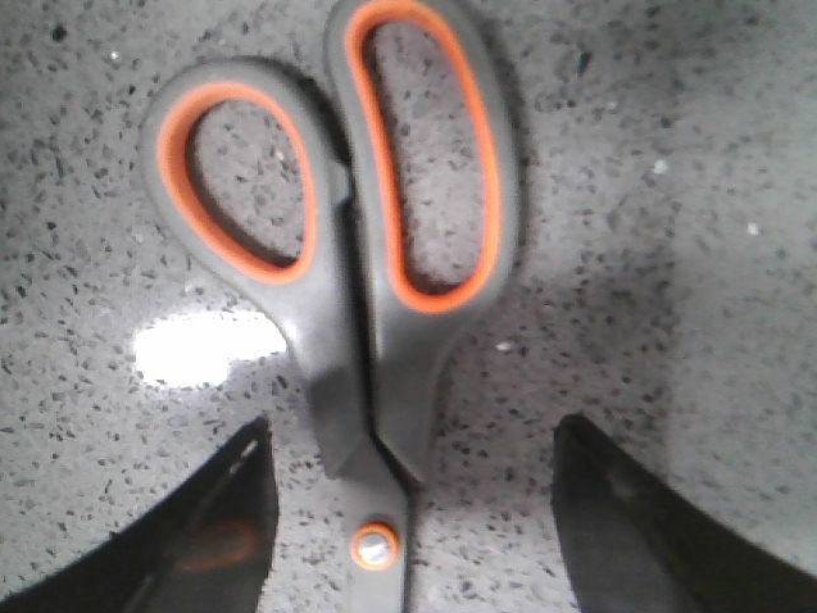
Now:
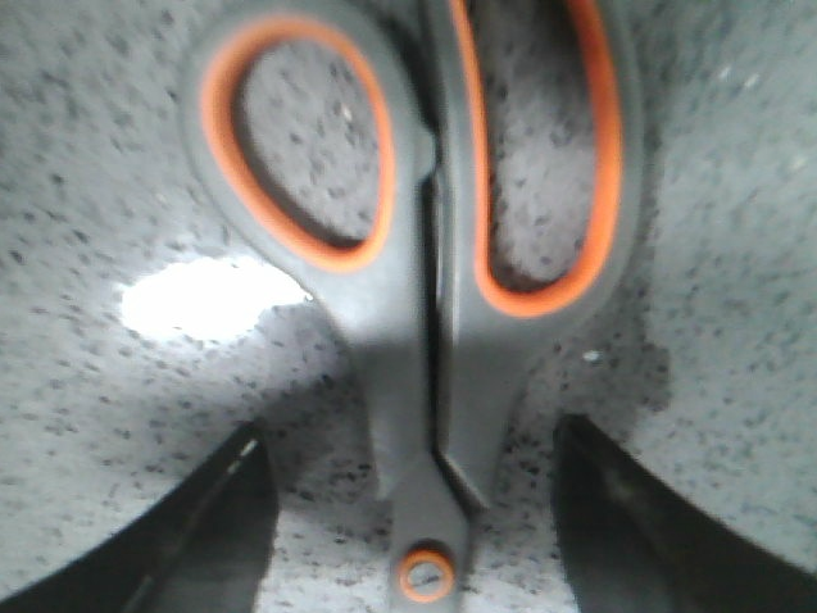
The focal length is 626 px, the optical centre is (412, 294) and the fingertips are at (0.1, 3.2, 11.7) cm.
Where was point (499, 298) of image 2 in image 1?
[411, 297]
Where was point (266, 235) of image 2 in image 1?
[216, 257]
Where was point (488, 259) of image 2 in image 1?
[400, 266]
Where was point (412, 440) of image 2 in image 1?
[351, 426]
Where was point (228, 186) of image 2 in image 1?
[183, 219]
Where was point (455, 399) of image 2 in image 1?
[384, 388]
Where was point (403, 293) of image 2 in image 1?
[332, 298]
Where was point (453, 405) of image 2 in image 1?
[382, 394]
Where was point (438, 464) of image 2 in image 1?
[377, 447]
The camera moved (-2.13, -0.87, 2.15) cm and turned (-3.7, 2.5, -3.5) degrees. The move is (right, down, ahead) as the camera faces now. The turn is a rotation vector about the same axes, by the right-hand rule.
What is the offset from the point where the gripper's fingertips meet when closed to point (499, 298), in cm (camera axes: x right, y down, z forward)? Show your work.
Match in image 1: (411, 297)
Lens distortion: small
Corrected for the turn = (411, 297) rotated by (3.7, -2.5, 3.5) degrees = (385, 256)
Shift in x = 385 - 499 = -114 px
Pixels from centre = 385 - 412 = -27 px
Depth = (focal length · move right - pixels from centre · move ahead) / shift = (626 · (-2.13) - (-27) · 2.15) / (-114) = (-1333.38 - (-58.05)) / (-114) = -1275.33 / (-114) = 11.2 cm
Right of the camera = (x - centre x) · depth / focal length = (499 - 412) · 11.2 / 626 = 1.6 cm
Down from the camera = (y - centre y) · depth / focal length = (298 - 294) · 11.2 / 626 = 0.1 cm
From the fingertips = (right, down, depth) - fingertips = (1.6, 0.1, 11.2) - (0.1, 3.2, 11.7) = (1.5, -3.1, -0.5) cm
Is that point where the fingertips would close? no
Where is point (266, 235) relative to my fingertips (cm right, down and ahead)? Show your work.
Match in image 1: (216, 257)
Lens distortion: small
Corrected for the turn = (216, 257) rotated by (3.7, -2.5, 3.5) degrees = (188, 202)
Shift in x = 188 - 266 = -78 px
Pixels from centre = 188 - 412 = -224 px
Depth = (focal length · move right - pixels from centre · move ahead) / shift = (626 · (-2.13) - (-224) · 2.15) / (-78) = (-1333.38 - (-481.6)) / (-78) = -851.78 / (-78) = 10.9 cm
Right of the camera = (x - centre x) · depth / focal length = (266 - 412) · 10.9 / 626 = -2.5 cm
Down from the camera = (y - centre y) · depth / focal length = (235 - 294) · 10.9 / 626 = -1.0 cm
From the fingertips = (right, down, depth) - fingertips = (-2.5, -1.0, 10.9) - (0.1, 3.2, 11.7) = (-2.6, -4.2, -0.8) cm
Is that point where the fingertips would close? no
